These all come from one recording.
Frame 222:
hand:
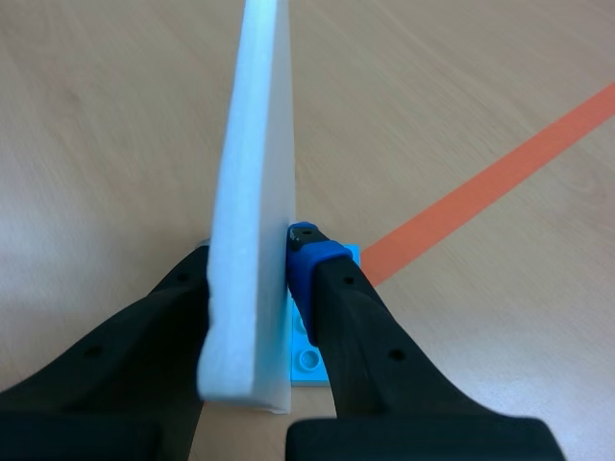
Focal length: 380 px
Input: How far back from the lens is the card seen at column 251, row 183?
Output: 8 cm
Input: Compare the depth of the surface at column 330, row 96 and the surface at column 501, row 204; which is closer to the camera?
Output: the surface at column 501, row 204
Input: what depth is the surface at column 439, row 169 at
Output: 24 cm
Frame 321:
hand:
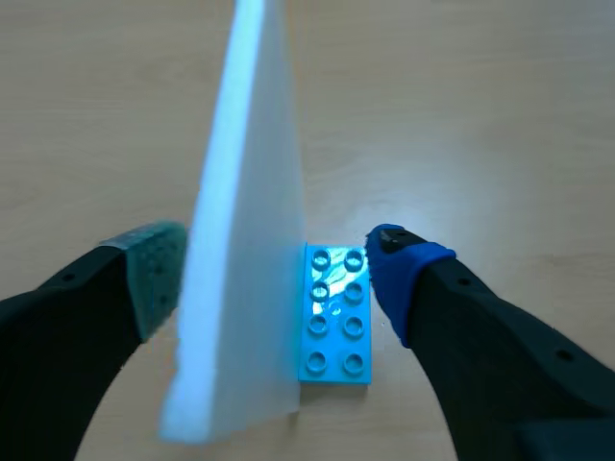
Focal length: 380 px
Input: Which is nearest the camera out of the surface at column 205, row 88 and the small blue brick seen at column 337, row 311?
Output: the small blue brick seen at column 337, row 311
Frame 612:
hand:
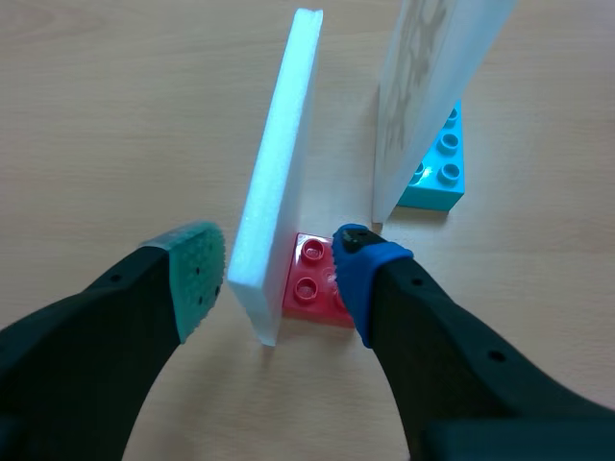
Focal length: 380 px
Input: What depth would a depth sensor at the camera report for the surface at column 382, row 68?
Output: 23 cm
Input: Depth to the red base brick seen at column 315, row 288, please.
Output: 16 cm
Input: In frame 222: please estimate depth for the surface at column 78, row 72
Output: 28 cm
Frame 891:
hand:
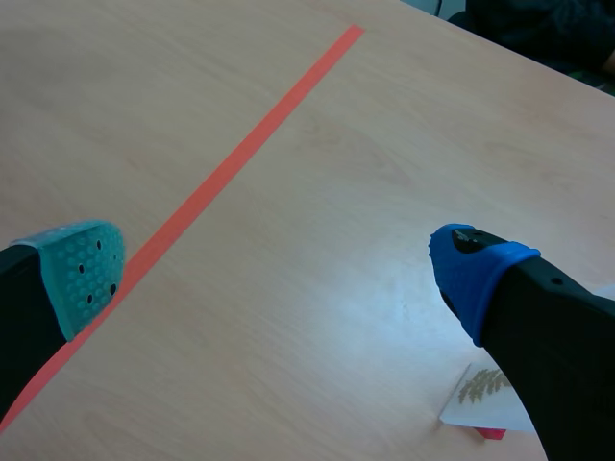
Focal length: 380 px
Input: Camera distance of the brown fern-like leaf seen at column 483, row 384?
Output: 28 cm
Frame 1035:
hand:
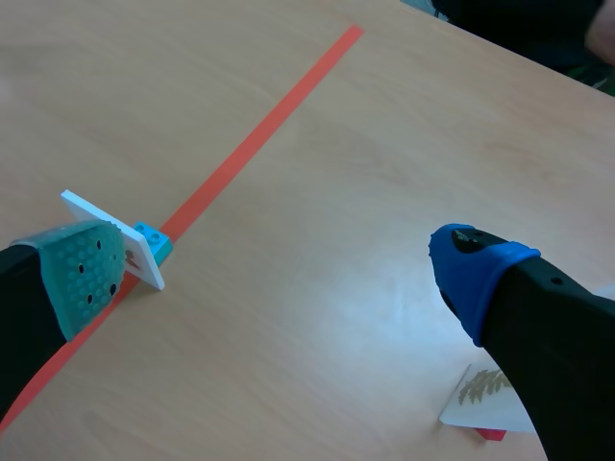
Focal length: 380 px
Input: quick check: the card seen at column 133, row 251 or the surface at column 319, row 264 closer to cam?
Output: the card seen at column 133, row 251
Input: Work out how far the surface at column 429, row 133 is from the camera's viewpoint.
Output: 44 cm
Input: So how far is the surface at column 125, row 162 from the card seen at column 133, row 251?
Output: 15 cm
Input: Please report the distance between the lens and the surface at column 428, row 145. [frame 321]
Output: 25 cm
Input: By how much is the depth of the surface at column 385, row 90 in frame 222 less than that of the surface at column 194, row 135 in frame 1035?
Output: 12 cm
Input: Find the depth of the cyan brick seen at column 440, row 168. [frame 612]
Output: 17 cm
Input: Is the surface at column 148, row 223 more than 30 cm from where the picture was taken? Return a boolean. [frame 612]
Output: false
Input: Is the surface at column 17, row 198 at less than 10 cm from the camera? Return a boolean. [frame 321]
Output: false
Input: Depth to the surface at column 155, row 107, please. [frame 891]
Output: 41 cm
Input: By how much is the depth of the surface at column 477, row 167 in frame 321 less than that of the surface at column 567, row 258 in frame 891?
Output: 14 cm
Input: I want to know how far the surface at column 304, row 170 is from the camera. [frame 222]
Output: 24 cm
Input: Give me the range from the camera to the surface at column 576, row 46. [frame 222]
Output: 31 cm
